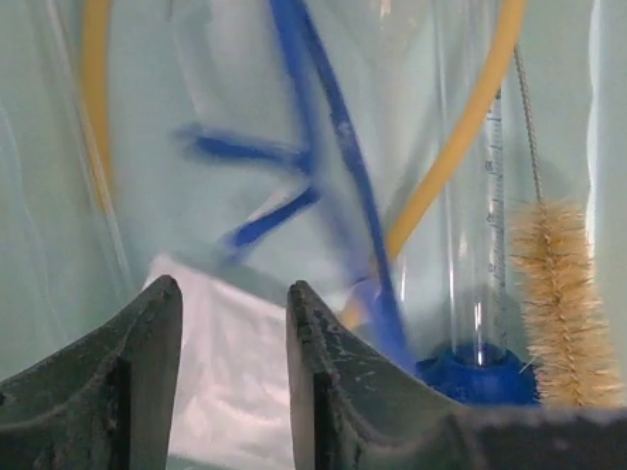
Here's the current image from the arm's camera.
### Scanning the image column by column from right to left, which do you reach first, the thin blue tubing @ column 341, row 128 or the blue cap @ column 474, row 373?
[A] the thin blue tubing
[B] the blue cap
B

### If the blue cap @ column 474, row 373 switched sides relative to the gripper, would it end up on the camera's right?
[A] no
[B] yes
A

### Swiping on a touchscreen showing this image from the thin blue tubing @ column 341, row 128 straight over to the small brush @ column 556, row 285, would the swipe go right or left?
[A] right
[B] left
A

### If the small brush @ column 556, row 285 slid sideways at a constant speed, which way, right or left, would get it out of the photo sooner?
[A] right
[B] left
A

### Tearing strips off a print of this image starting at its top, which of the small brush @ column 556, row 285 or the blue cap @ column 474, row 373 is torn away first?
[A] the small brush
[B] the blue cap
A

